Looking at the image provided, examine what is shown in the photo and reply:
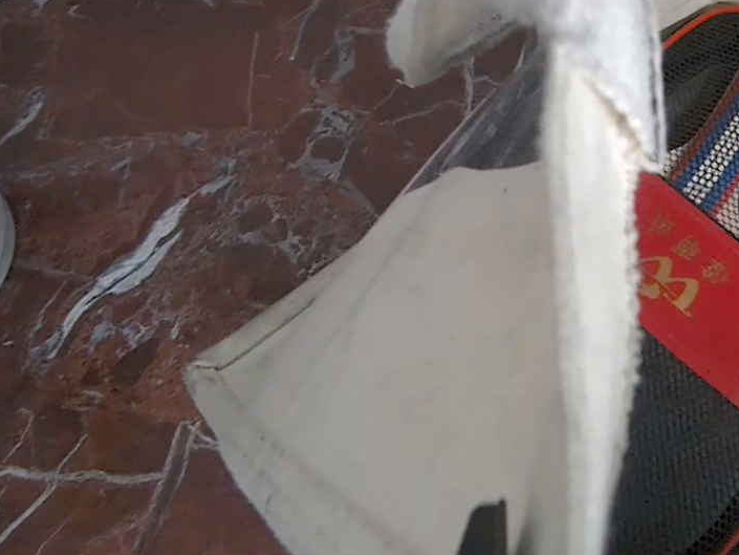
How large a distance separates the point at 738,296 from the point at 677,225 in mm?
39

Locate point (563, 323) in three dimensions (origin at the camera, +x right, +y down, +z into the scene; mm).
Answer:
(18, 4, 65)

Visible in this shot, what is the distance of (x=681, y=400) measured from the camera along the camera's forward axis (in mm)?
280

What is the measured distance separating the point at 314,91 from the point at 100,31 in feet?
0.46

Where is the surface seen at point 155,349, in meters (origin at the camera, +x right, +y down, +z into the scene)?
(-0.107, 0.031, 0.420)

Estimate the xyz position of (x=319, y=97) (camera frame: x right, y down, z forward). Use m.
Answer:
(-0.029, -0.104, 0.434)

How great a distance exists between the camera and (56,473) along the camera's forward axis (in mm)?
416

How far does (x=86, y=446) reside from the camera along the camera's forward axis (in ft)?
1.37

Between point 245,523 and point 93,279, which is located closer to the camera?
point 245,523

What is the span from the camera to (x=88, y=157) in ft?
1.47

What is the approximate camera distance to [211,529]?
15.66 inches

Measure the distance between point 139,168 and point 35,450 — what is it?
0.470ft

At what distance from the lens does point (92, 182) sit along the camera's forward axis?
44.5 centimetres

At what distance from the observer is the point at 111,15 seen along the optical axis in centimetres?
46.6

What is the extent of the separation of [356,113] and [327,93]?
0.073 ft

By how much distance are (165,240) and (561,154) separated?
38.9 cm

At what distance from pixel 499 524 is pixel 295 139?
0.36 meters

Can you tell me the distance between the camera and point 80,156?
0.45 meters

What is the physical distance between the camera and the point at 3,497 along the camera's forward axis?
0.42 meters
